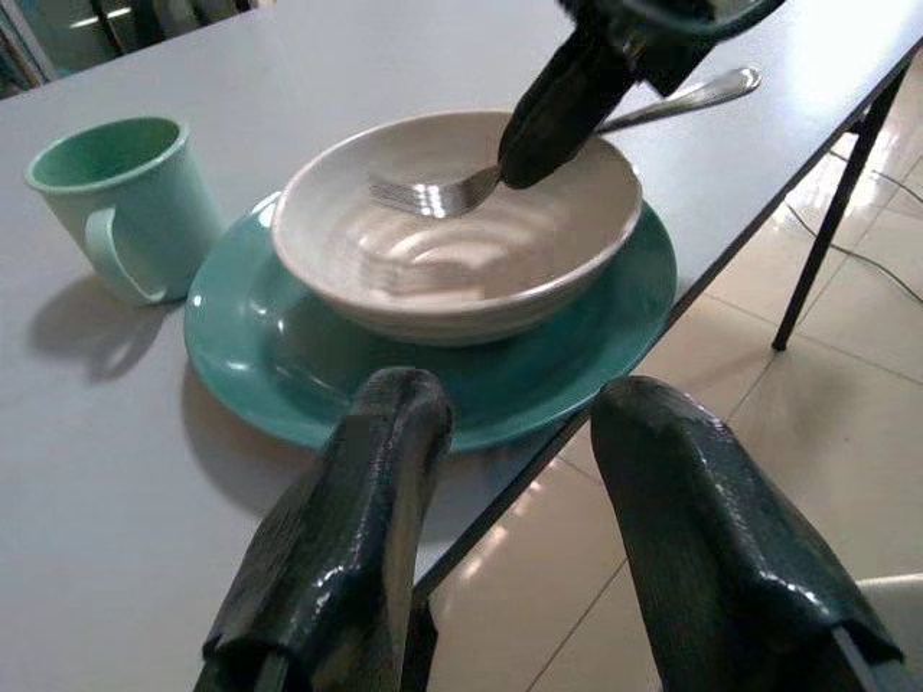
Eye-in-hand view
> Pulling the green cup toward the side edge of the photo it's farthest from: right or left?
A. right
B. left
A
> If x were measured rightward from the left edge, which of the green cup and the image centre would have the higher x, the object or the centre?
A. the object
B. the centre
B
